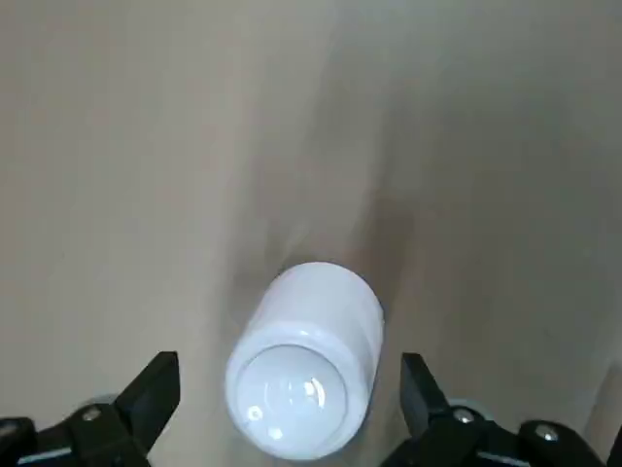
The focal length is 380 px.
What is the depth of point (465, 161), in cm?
20.2
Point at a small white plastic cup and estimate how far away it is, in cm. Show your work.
Pixel: (303, 364)
Endpoints: (237, 343), (374, 377)
Size in the image = sqrt((374 - 237)^2 + (377 - 343)^2) = 141 px
Actual size: about 5.5 cm
Depth = focal length * actual size / size in the image = 380 * 5.5 / 141 = 14.8 cm
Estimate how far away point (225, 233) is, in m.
0.22
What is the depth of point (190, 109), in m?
0.22
